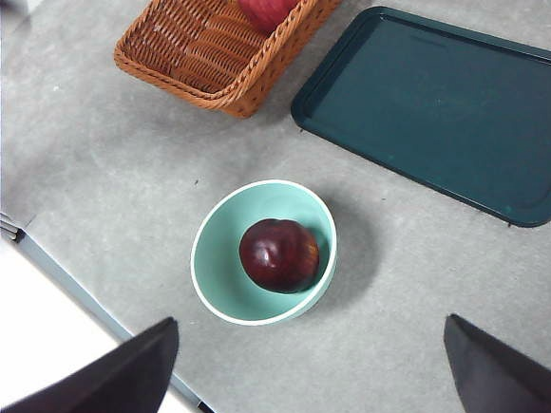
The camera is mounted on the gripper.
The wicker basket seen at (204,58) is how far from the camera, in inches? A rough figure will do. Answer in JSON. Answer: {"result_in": 20}
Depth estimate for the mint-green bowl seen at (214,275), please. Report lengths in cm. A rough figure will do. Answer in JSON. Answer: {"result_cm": 35}
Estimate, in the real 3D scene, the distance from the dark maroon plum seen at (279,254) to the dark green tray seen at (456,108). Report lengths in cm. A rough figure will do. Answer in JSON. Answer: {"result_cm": 21}
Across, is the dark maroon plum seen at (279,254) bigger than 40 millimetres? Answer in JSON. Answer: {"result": true}
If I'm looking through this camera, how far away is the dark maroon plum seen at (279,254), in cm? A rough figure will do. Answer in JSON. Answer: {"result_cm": 32}
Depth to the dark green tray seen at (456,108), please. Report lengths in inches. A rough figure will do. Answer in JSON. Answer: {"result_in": 15}
